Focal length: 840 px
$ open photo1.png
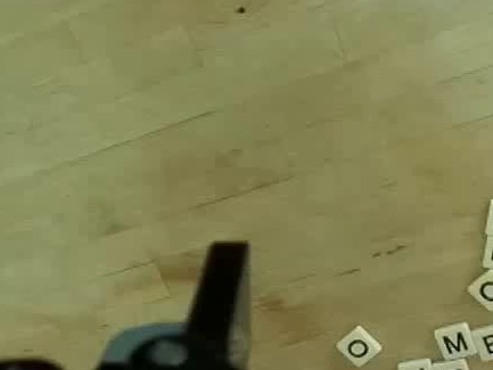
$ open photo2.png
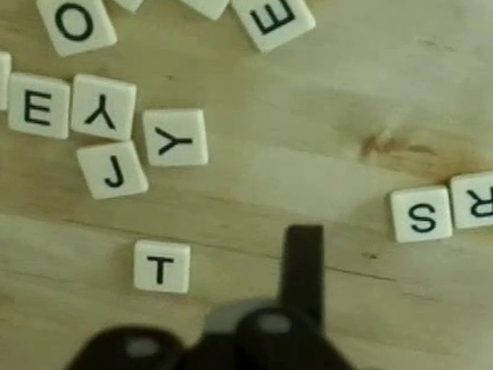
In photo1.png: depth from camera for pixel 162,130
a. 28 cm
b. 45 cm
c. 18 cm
b
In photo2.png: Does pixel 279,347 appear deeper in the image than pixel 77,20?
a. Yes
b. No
b
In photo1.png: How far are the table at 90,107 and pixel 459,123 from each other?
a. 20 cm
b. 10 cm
a
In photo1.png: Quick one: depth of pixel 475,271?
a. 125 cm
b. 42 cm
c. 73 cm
b
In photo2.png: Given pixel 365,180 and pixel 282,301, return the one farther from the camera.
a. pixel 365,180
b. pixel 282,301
a
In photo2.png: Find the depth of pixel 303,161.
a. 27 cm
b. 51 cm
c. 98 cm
a
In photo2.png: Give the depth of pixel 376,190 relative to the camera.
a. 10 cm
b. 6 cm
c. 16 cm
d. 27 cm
d
